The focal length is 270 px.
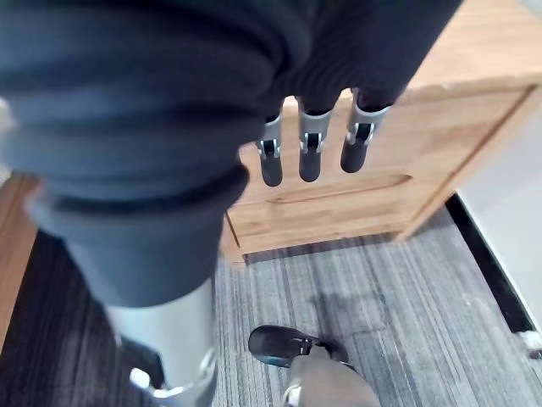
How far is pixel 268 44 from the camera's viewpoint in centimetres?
5.8

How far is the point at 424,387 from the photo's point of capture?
512 mm

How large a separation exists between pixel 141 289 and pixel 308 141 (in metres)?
0.120

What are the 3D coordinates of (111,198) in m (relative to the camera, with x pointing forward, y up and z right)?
(0.060, 0.004, -0.033)

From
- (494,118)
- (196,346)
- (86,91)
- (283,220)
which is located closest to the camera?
(86,91)

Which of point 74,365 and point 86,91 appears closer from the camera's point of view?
point 86,91

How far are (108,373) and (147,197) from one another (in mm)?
657

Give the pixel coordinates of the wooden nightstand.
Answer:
(440, 110)

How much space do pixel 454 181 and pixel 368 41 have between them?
0.462 meters

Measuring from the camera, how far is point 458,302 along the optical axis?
58.4 cm

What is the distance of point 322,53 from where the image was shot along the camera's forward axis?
72 mm

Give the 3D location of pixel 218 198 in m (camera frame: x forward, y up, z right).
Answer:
(0.067, 0.004, -0.010)

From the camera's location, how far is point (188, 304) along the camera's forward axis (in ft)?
0.286

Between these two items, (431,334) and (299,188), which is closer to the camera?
(299,188)

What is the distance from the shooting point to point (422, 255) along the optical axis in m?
0.641

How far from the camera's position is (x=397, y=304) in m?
0.589

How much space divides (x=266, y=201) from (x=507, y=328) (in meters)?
0.584

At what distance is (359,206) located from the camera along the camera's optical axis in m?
0.473
